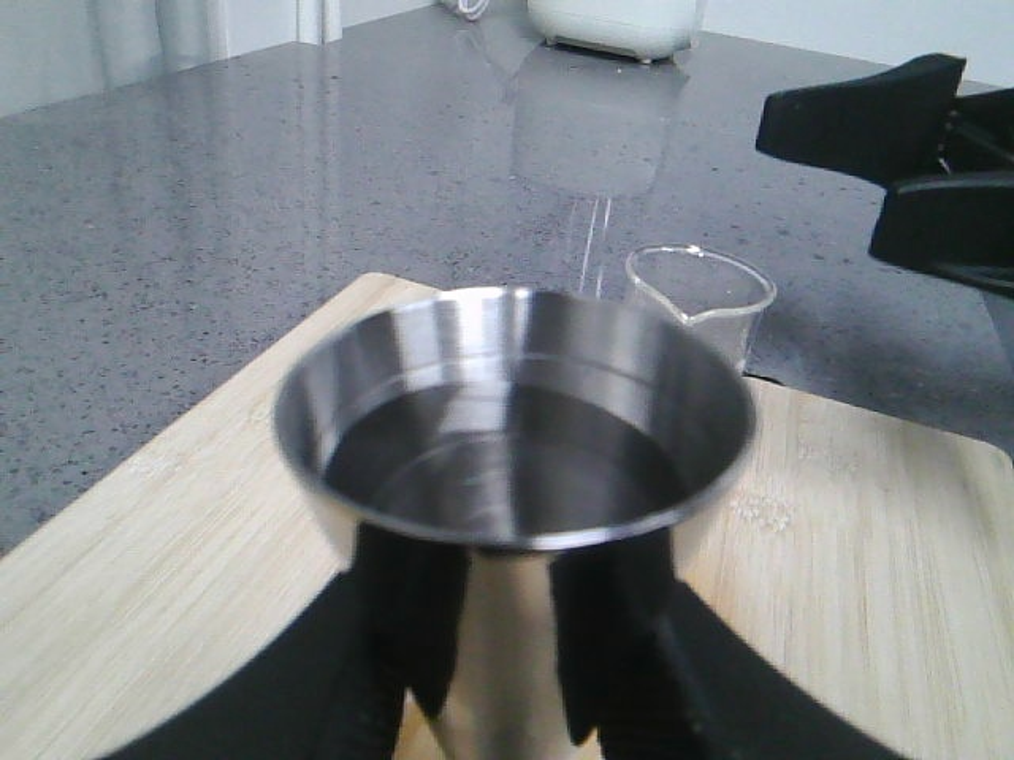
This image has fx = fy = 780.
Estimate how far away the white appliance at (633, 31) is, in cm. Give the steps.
Real size ≈ 17.9 cm
Edges: (541, 31), (694, 31)
Size in the image = 694 − 541 = 153 px
Depth = focal length × real size ÷ size in the image = 780 × 17.9 ÷ 153 = 91.3 cm
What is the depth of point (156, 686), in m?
0.179
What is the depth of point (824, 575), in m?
0.238
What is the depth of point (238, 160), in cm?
50.6
